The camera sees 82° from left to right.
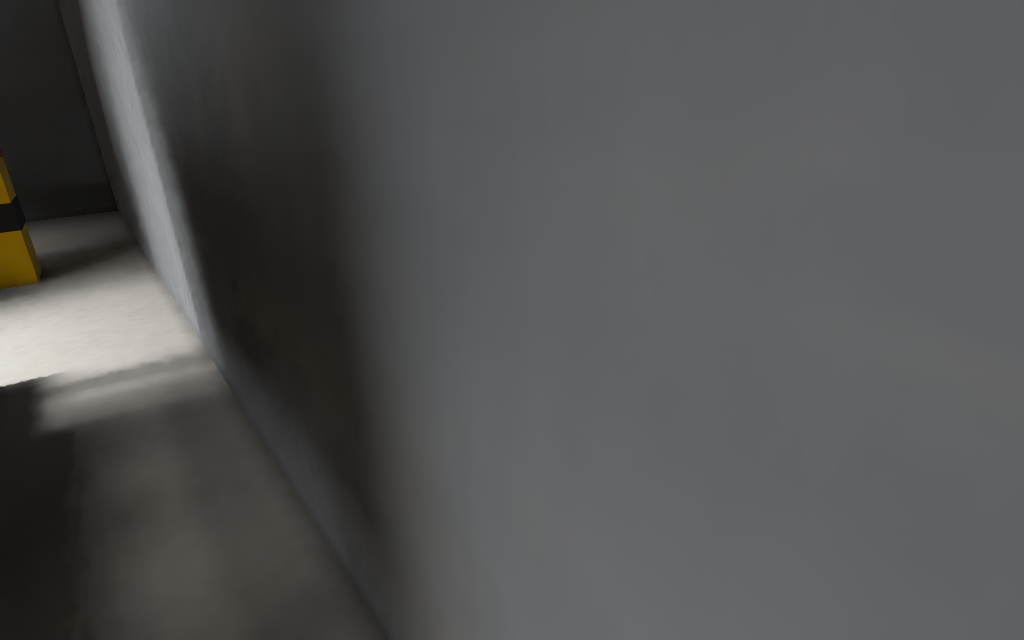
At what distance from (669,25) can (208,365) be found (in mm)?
1819

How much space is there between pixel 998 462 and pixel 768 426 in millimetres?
69

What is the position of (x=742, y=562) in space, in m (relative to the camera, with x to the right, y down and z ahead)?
(0.096, 0.101, 0.246)

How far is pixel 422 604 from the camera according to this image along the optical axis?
2.080 ft

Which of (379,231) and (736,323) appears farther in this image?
(379,231)

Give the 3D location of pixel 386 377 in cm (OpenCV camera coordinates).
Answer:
(-11.7, 5.4, 54.8)

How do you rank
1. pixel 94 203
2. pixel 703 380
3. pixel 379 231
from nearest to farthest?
pixel 703 380
pixel 379 231
pixel 94 203

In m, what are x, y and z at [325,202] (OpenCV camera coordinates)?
(-0.179, -0.113, 0.566)

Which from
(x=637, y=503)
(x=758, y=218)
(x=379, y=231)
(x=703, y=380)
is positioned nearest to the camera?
(x=758, y=218)

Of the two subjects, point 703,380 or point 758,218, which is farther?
point 703,380

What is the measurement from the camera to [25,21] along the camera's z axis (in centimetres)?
439.3

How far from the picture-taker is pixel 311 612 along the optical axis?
0.857 meters

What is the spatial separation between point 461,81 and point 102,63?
9.151 feet

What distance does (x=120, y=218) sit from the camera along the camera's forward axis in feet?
15.027

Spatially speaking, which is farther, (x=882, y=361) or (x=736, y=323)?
(x=736, y=323)

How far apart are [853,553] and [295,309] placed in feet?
2.296

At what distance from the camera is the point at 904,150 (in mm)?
161

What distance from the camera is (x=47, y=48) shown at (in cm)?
450.2

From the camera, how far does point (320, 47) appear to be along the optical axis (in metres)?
0.480

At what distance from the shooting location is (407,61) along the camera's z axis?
37.0cm

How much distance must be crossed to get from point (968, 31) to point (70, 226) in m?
5.425

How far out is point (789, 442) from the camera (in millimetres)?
213

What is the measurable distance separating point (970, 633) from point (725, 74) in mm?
191
